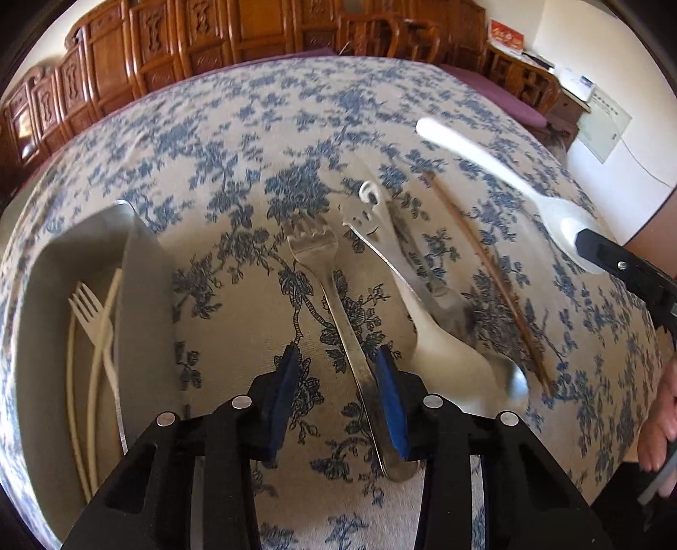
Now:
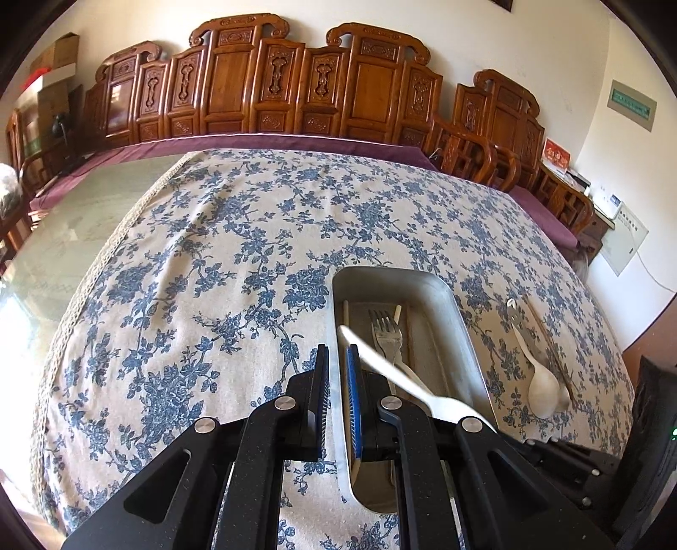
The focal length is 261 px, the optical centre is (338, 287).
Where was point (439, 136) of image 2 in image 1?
[348, 29]
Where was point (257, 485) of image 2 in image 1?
on the gripper
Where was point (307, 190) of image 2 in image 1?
[122, 143]
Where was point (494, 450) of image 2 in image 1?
on the gripper
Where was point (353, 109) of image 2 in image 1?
[242, 32]
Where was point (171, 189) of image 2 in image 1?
[31, 206]
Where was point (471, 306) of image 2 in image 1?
[274, 216]
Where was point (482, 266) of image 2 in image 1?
[336, 142]
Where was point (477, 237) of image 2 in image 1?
[345, 106]
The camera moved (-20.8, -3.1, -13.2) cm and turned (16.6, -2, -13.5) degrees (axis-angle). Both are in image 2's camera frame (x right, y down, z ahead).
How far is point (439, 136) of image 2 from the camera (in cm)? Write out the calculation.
In image 1: (348, 29)
Lens distortion: too large to triangulate
Estimated depth ~ 103.1 cm
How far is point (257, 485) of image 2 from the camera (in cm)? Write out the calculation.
In image 1: it moves with the camera, so can't triangulate
Estimated depth ~ 4.6 cm
